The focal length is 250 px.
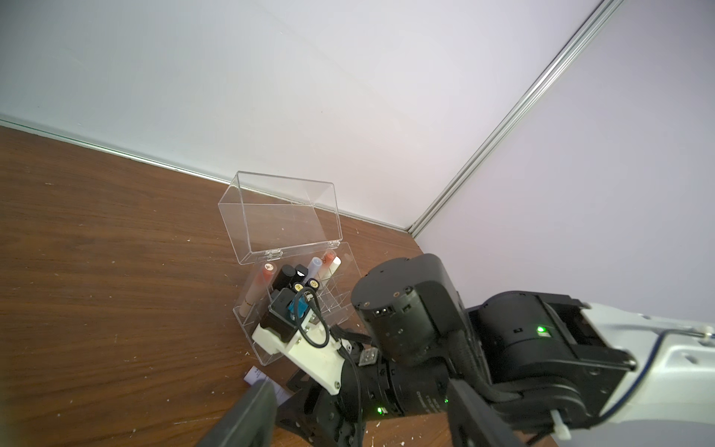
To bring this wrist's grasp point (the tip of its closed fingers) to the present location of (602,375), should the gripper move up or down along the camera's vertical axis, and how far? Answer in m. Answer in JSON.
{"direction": "down", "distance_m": 0.019}

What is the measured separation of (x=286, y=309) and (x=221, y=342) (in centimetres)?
15.7

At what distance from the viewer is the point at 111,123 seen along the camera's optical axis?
427 mm

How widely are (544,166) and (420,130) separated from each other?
34.2cm

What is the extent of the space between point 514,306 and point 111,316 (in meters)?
0.392

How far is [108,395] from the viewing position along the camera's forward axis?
22.8 cm

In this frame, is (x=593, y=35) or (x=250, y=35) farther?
(x=593, y=35)

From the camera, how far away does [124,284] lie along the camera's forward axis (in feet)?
0.974

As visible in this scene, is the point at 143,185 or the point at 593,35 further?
the point at 593,35

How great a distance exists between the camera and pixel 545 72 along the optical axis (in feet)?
2.269

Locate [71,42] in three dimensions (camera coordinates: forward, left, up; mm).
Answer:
(351, 398, 263)

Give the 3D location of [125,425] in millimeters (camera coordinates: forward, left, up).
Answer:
(221, 207, -150)

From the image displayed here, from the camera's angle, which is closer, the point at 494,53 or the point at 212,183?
the point at 212,183

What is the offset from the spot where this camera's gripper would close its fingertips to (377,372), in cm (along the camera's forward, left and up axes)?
(11.2, -1.6, -4.9)

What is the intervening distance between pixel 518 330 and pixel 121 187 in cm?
53.5

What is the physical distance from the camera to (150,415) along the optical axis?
234 millimetres

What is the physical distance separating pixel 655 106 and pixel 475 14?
16.72 inches

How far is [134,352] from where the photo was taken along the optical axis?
10.21 inches

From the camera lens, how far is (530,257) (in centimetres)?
67.2

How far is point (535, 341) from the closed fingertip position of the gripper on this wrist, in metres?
0.132

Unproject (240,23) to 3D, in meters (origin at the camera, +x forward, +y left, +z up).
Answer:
(0.405, 0.189, 0.331)

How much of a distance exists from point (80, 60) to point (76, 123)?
0.097 metres

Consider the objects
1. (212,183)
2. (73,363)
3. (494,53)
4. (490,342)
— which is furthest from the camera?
(494,53)

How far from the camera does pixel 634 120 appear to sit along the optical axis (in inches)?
21.94

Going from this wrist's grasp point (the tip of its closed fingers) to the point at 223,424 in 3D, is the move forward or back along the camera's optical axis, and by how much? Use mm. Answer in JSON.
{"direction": "back", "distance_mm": 26}

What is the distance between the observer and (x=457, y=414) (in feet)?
0.268

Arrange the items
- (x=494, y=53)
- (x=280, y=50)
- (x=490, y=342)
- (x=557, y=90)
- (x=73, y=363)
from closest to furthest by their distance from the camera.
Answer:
(x=490, y=342), (x=73, y=363), (x=280, y=50), (x=494, y=53), (x=557, y=90)
